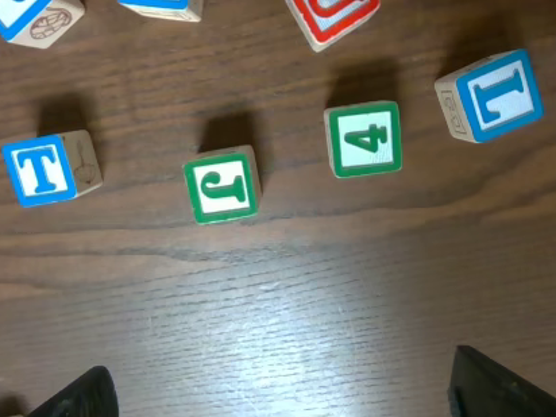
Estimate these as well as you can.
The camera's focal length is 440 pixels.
<question>Which way should the block @ <487, 93> slide to get farther from the centre of the photo, right or left?</question>
<answer>Right</answer>
<question>Counting pixel columns from the left edge, does the block @ <487, 93> sit in a lower-numbered column than the cube @ <53, 168>?</question>
<answer>No</answer>
<question>If one sentence says the cube @ <53, 168> is not left of centre and another says the cube @ <53, 168> is not right of centre, which sentence is wrong, the second or the first?</question>
<answer>The first</answer>
